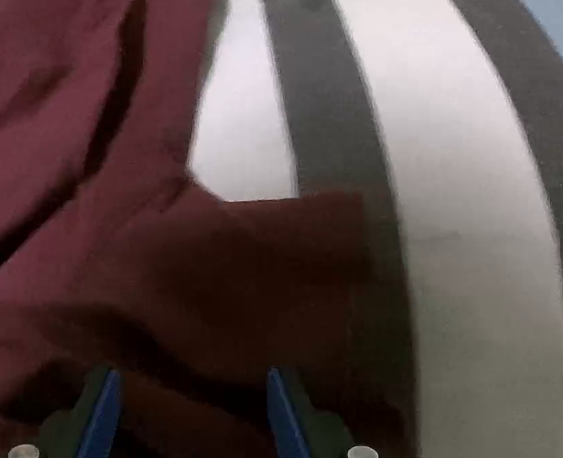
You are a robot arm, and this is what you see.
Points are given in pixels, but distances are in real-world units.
Point (97,297) to point (260,364), how far?
Answer: approximately 7.0 centimeters
Depth estimate for point (74,147), please.
Answer: approximately 19.7 centimeters
Taking depth into account, what's the distance between point (74,147) and point (130,94)?
Answer: approximately 4.5 centimeters
